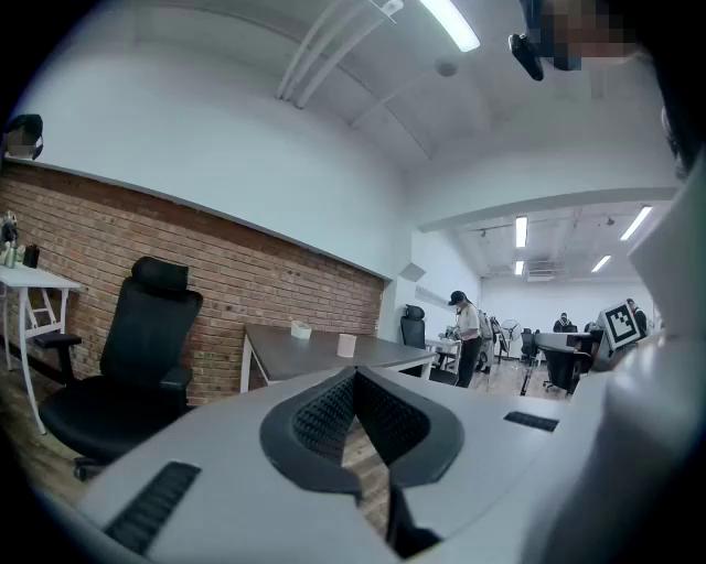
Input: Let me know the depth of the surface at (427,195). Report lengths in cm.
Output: 196.4 cm
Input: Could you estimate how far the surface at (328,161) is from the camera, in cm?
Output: 142.9 cm
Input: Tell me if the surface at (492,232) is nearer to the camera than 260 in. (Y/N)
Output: Y
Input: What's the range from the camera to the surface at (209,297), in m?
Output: 0.914 m
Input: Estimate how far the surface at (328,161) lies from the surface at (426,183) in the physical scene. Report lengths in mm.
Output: 1406 mm
